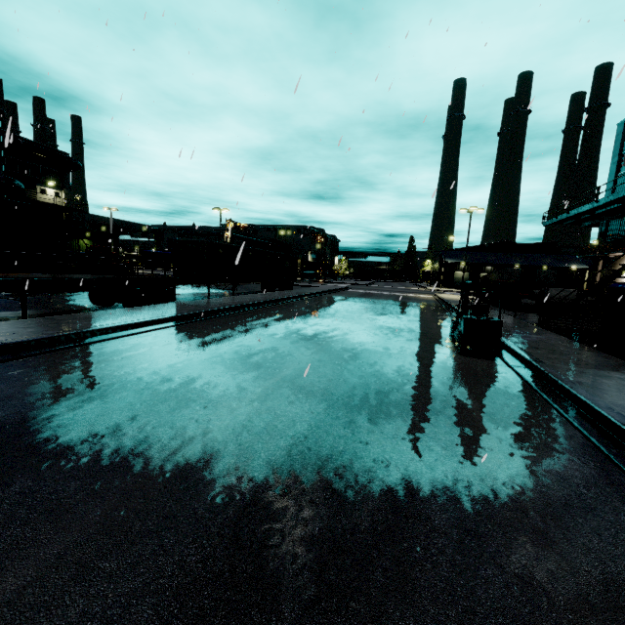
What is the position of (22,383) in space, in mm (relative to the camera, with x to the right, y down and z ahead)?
(-5064, 1238, 5465)

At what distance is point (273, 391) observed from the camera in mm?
5816

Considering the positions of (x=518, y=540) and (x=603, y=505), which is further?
(x=603, y=505)

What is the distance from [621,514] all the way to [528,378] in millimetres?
4604

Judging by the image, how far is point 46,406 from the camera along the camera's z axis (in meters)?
4.68

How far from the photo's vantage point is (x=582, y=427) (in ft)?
16.3

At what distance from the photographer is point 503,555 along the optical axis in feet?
8.61

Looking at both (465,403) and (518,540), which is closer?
(518,540)

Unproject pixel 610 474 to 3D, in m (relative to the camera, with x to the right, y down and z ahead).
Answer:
(3.70, 2.00, 3.87)

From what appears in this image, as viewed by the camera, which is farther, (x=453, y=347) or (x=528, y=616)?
(x=453, y=347)

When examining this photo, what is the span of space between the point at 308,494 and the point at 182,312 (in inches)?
417

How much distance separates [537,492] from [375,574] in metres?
2.26

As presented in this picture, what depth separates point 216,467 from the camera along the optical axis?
3.53 metres

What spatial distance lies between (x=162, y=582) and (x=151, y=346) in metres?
6.98

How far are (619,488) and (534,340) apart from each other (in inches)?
353

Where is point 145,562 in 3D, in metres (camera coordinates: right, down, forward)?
(-1.26, 1.89, 2.36)

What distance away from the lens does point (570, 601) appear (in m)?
2.28

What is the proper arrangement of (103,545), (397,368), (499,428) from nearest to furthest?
(103,545) < (499,428) < (397,368)

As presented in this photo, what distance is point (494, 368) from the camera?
8242 millimetres

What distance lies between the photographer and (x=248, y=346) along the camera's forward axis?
8969 mm

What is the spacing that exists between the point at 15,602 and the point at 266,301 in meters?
17.0

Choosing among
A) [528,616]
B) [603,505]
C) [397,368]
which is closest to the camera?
[528,616]

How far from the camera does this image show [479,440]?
4.48m
